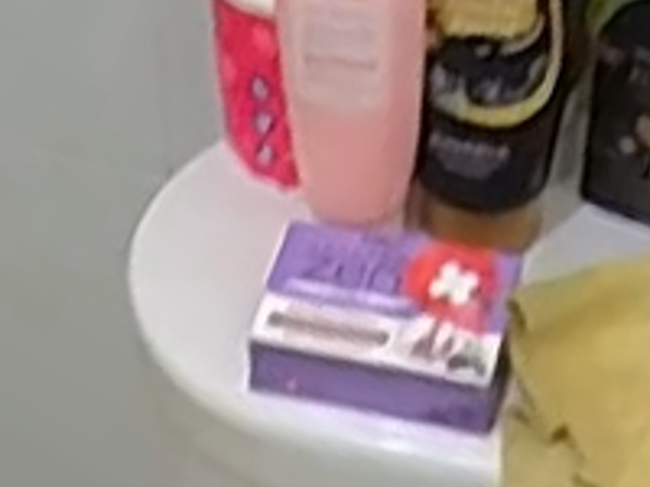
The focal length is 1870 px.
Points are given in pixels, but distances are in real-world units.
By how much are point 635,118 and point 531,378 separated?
0.115m

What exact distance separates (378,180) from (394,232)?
0.076ft

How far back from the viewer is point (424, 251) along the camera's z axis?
690 millimetres

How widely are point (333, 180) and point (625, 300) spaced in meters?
0.116

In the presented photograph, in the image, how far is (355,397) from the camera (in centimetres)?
67.6

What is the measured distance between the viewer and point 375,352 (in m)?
0.670

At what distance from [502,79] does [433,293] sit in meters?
0.081

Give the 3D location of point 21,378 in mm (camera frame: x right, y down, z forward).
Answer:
(-164, 73, 1005)

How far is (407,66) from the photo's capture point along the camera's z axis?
665mm

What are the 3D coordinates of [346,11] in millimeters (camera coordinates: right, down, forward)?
(7, -81, 651)

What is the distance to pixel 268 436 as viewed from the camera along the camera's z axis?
2.254 feet

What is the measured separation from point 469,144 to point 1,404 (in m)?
0.420

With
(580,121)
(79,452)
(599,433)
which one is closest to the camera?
(599,433)

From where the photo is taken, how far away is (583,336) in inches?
26.37

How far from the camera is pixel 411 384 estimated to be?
67.0 centimetres

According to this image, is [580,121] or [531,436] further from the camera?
[580,121]

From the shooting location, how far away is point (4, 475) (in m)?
1.052

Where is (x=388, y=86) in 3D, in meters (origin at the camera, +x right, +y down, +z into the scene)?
(0.023, -0.056, 0.667)

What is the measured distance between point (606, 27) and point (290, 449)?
198 millimetres

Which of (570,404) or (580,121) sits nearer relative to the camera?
(570,404)

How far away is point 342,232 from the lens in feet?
2.289

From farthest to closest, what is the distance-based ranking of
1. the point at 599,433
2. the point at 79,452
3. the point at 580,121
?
1. the point at 79,452
2. the point at 580,121
3. the point at 599,433
